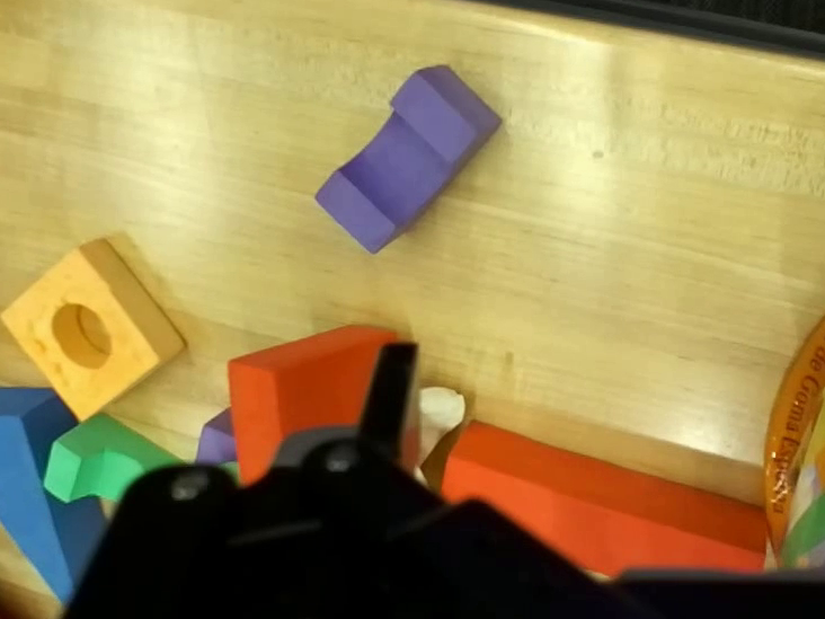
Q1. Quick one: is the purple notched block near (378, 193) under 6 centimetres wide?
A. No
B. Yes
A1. B.

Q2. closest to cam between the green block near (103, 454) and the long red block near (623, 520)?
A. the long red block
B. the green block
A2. A.

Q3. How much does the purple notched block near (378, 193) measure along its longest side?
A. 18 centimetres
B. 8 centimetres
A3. B.

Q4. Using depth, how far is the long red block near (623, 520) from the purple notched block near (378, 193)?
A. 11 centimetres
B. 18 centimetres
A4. B.

